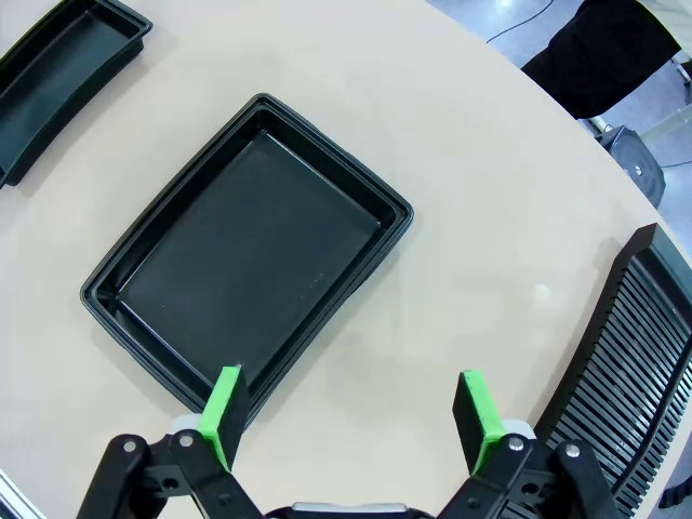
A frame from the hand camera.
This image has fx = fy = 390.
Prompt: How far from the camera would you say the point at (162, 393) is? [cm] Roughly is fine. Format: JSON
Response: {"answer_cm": 24}

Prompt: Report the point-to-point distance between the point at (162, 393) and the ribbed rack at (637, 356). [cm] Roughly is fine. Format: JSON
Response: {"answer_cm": 40}

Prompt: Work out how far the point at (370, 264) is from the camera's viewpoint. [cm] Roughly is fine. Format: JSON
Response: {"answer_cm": 24}

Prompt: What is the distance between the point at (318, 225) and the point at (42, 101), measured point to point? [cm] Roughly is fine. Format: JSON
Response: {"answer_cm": 29}

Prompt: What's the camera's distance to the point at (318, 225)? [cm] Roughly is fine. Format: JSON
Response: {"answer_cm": 27}

